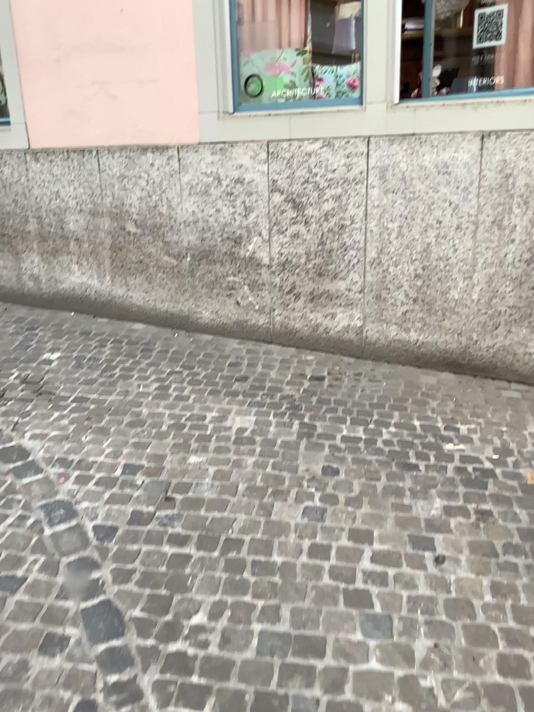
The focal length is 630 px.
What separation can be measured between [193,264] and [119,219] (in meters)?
0.63

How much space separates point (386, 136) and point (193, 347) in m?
1.74

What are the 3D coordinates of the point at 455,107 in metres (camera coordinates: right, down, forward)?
(1.03, -1.36, 3.42)

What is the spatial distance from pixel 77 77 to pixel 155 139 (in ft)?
2.32

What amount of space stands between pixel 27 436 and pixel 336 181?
2246 mm

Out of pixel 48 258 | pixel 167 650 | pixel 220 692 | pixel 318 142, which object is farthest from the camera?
pixel 48 258

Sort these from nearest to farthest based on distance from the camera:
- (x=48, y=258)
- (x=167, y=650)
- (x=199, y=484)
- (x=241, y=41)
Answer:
(x=167, y=650) < (x=199, y=484) < (x=241, y=41) < (x=48, y=258)

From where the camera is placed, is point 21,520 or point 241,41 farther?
point 241,41

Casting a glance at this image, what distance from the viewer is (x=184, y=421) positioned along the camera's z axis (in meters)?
3.13

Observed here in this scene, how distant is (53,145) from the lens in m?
4.43

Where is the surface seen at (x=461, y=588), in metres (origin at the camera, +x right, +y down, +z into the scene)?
(0.62, 0.74, 2.04)

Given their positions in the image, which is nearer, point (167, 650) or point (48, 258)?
point (167, 650)

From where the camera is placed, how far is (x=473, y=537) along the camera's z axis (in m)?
2.28

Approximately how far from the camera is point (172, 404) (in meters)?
3.32

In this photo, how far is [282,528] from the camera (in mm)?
2345

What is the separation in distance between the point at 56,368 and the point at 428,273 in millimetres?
2254

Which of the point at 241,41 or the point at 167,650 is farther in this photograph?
the point at 241,41

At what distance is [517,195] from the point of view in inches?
134

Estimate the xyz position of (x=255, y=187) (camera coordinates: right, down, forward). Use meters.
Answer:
(-0.07, -1.06, 3.96)

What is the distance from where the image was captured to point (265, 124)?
3.87 metres

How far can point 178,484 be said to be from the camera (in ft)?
8.58

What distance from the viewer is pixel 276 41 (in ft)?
13.3

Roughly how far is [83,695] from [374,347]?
2701 mm
